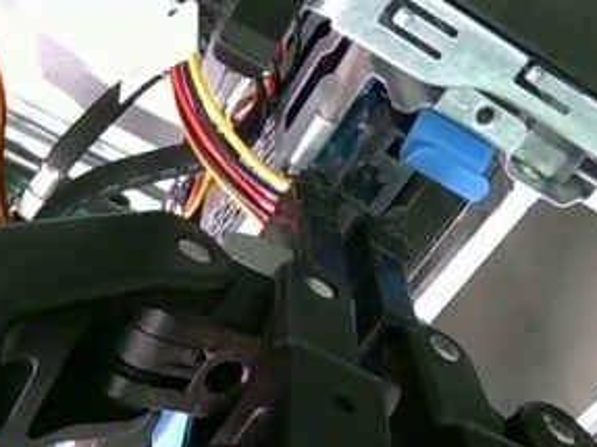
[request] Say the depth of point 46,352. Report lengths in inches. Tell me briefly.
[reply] Point 46,352 is at a depth of 3.7 in.
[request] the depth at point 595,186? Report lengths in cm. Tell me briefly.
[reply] Point 595,186 has a depth from the camera of 15.4 cm.
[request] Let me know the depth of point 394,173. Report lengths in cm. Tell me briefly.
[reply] In this image, the depth of point 394,173 is roughly 15.8 cm.
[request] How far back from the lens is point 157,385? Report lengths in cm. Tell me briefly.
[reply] The camera is separated from point 157,385 by 11.2 cm.
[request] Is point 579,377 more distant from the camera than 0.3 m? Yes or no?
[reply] No.
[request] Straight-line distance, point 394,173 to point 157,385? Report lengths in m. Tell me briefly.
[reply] The direct distance between point 394,173 and point 157,385 works out to 0.067 m.
